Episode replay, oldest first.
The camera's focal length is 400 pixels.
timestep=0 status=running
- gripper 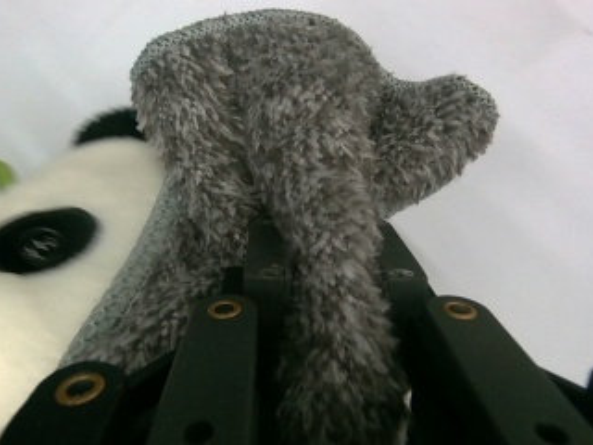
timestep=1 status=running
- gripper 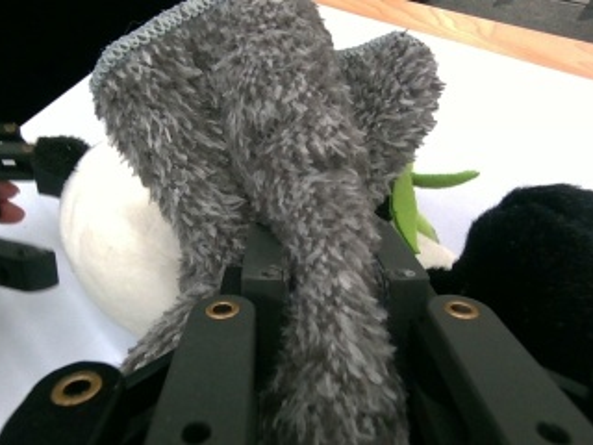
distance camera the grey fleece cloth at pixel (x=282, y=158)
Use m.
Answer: 0.088 meters
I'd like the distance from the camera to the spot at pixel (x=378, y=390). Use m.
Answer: 0.070 meters
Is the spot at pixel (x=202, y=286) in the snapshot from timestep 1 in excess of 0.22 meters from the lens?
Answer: No
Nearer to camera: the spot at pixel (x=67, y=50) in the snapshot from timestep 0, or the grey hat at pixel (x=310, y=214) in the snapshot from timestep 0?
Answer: The grey hat at pixel (x=310, y=214) in the snapshot from timestep 0
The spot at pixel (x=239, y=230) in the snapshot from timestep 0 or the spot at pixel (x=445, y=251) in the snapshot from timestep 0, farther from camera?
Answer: The spot at pixel (x=445, y=251) in the snapshot from timestep 0
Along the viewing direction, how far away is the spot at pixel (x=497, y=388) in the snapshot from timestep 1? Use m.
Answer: 0.054 meters
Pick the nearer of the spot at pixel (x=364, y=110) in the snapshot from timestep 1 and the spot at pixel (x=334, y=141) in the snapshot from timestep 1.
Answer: The spot at pixel (x=334, y=141) in the snapshot from timestep 1
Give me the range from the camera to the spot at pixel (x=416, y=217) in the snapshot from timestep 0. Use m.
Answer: 0.195 meters
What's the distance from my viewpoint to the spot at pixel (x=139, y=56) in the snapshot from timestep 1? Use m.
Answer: 0.097 meters
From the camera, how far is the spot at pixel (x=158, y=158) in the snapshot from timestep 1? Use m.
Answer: 0.096 meters
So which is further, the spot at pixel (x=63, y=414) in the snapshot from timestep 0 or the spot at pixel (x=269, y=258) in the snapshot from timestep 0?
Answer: The spot at pixel (x=269, y=258) in the snapshot from timestep 0
